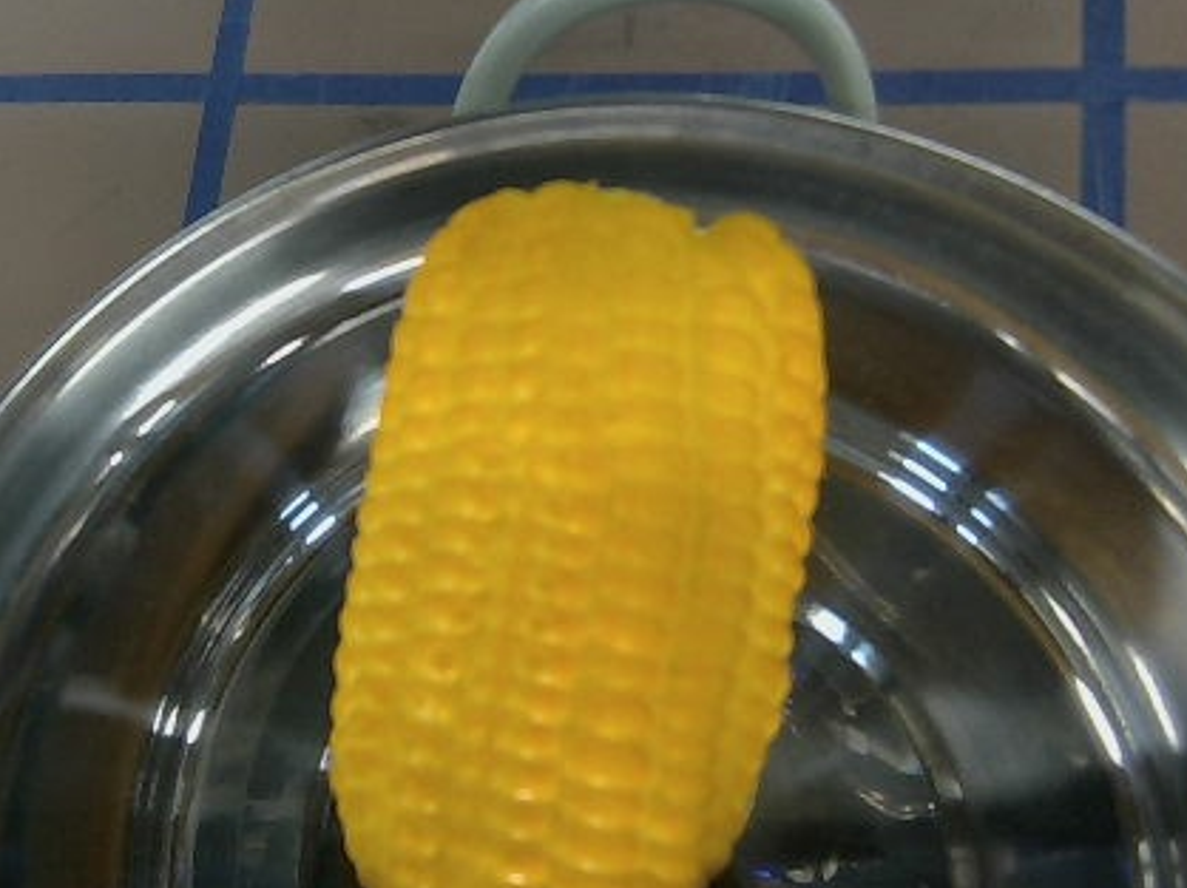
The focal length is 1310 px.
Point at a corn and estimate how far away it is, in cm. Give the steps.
Location: (597, 469)
Opposite edges: (342, 631), (783, 698)
Size in the image = √((783 − 342)² + (698 − 631)²) = 446 px
Actual size ≈ 4.7 cm
Distance = focal length × actual size / size in the image = 1310 × 4.7 / 446 = 13.8 cm
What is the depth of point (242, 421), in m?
0.241
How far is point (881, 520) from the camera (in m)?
0.249
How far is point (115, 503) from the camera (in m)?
0.234
